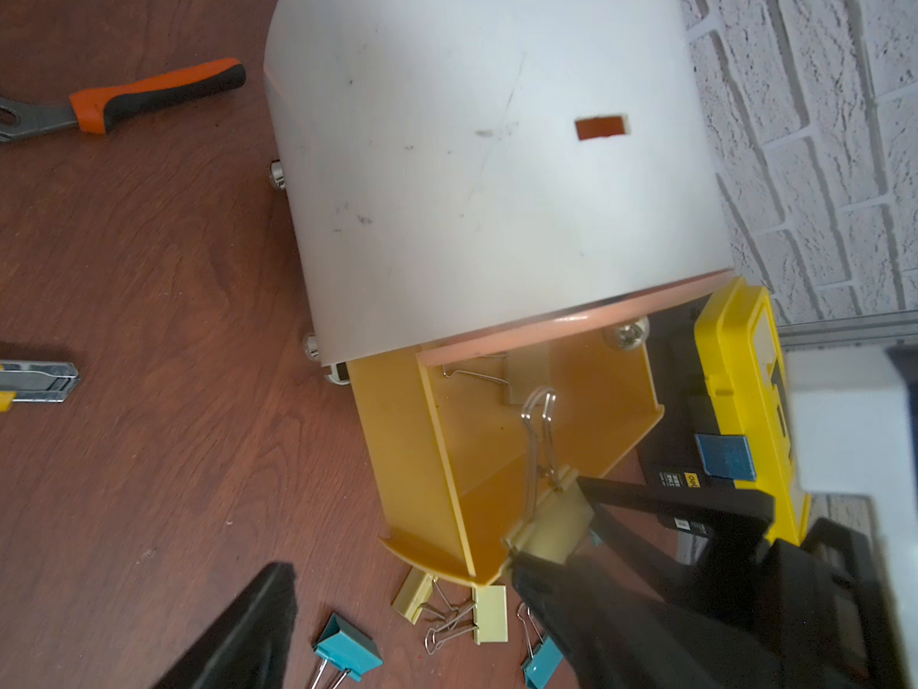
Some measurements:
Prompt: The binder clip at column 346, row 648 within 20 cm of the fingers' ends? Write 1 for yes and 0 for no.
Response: 0

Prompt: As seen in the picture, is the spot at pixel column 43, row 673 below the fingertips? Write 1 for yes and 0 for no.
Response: 1

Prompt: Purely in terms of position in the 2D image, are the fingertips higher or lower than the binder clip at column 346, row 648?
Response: higher

